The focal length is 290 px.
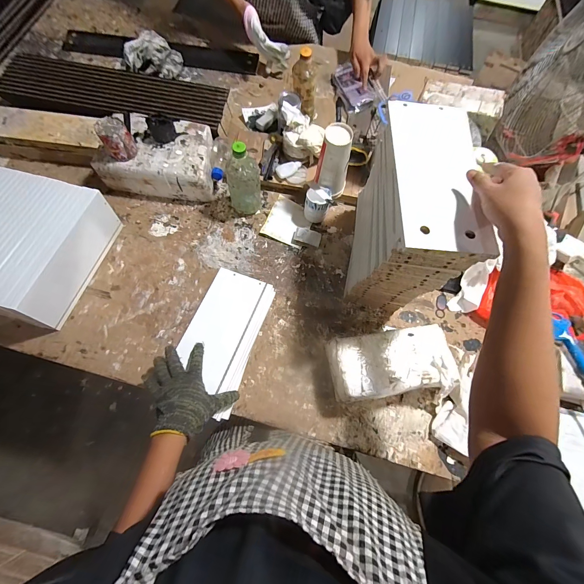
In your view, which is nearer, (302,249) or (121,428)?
(302,249)

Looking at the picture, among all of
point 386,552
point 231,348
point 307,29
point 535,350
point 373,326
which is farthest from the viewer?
point 307,29

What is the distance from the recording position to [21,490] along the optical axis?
3.341ft

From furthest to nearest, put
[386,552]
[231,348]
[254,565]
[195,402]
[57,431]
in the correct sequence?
[57,431] > [231,348] > [195,402] > [386,552] > [254,565]

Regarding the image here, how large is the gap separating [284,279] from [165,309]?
28.3 cm

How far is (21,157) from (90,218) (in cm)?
33.7

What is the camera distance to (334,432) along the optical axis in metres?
0.573

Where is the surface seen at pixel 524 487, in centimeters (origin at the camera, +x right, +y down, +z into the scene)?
(20.6, 17.3, 25.7)

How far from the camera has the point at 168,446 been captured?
1.405 feet

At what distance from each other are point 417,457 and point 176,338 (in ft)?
1.786

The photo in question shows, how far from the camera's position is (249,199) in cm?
72.2

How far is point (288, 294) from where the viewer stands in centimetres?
69.9

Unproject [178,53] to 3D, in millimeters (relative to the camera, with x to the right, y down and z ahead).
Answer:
(-331, -699, 849)

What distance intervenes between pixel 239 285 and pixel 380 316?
33.8 centimetres

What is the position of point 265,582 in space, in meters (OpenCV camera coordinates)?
(-0.017, 0.183, 0.184)

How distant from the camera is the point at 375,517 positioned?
0.259m

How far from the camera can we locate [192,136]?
72.5 centimetres

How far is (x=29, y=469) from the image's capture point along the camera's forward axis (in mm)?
1043

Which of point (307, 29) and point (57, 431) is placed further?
point (57, 431)

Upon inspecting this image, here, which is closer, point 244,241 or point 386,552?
point 386,552

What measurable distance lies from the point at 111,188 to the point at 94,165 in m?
0.078

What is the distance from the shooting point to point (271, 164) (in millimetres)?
782

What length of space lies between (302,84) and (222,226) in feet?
1.386
